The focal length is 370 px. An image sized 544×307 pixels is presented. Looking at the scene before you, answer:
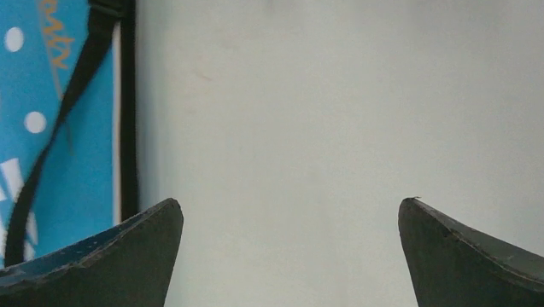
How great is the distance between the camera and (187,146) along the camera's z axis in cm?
26.9

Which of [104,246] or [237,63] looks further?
[237,63]

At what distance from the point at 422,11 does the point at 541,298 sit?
0.614 feet

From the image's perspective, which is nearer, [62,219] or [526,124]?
[526,124]

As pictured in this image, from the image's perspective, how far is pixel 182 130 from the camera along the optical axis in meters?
0.269

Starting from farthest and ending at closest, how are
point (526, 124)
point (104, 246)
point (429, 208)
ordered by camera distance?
point (526, 124)
point (429, 208)
point (104, 246)

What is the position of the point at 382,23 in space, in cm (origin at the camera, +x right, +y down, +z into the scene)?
(6.5, -7.7, 21.6)

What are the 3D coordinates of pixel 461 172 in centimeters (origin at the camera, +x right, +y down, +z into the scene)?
(11.1, 1.1, 20.9)

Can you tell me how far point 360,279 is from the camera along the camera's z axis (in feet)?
0.765

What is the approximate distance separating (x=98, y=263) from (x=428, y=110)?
19.0 cm

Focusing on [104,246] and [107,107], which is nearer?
[104,246]

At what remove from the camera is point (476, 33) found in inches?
7.94

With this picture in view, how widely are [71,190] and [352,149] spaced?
20.1 cm

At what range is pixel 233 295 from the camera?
266 millimetres

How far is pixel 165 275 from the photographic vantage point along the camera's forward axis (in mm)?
131

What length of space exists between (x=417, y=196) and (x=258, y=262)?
11.6 centimetres

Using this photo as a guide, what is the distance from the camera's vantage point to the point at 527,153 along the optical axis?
19.7 cm

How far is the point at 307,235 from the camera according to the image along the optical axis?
0.799 ft

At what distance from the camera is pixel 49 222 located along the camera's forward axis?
10.78 inches

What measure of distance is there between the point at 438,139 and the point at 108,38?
0.223 meters

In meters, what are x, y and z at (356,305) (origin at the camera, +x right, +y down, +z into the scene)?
(0.056, 0.100, 0.235)

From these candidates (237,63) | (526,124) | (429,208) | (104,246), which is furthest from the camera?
(237,63)

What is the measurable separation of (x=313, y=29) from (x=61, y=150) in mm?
195
